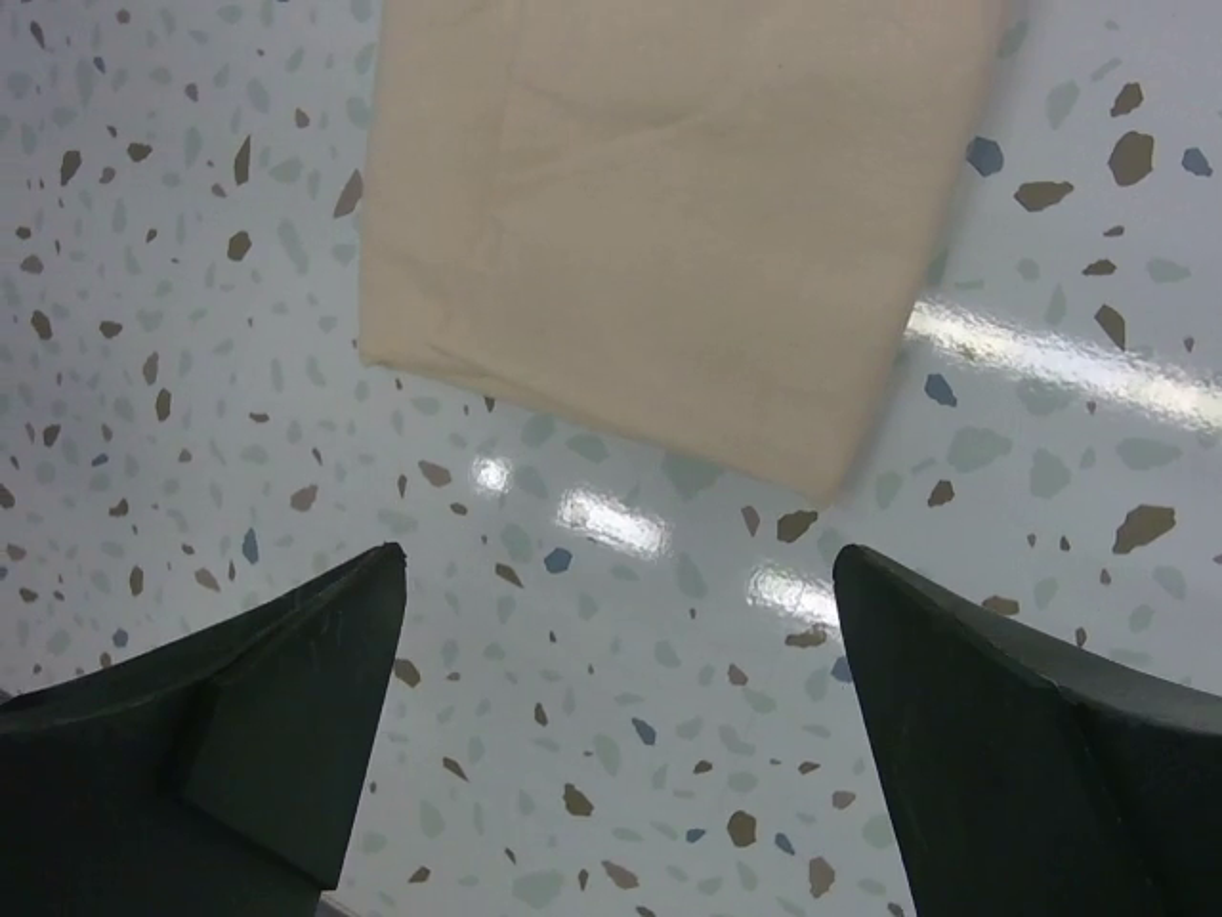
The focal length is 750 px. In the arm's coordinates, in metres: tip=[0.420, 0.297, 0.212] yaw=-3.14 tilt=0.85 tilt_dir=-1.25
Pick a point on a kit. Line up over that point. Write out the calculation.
Kit: at (667, 211)
Going straight down, the gripper lands at: (763, 483)
Gap right in the picture ≈ -0.040 m
Gap up in the picture ≈ 0.111 m
Picture right, in the arm's axes = (cos(yaw), sin(yaw)) = (cos(-3.14), sin(-3.14)) = (-1.000, -0.002)
Picture up, in the arm's axes = (-sin(yaw), cos(yaw)) = (0.002, -1.000)
Move = gap right · picture right + gap up · picture up = -0.040 · (-1.000, -0.002) + 0.111 · (0.002, -1.000) = (0.040, -0.111) m
New position = tip + move = (0.420, 0.297) + (0.040, -0.111) = (0.460, 0.186) m
Distance to move = √(0.040² + (-0.111)²) = 0.118 m
Lined up before moving (within 0.02 m)? 0.118 ≥ 0.02, so no
